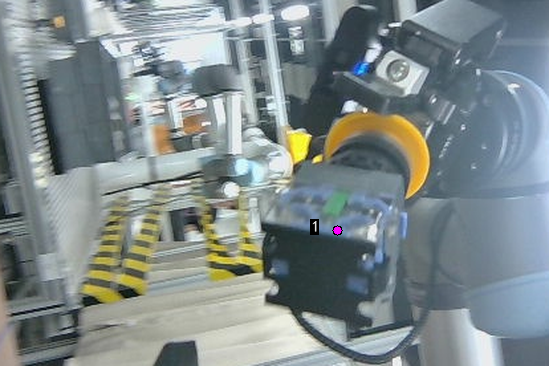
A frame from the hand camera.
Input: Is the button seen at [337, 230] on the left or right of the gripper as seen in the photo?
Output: left
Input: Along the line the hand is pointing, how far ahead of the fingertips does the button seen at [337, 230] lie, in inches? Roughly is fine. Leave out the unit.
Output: 3
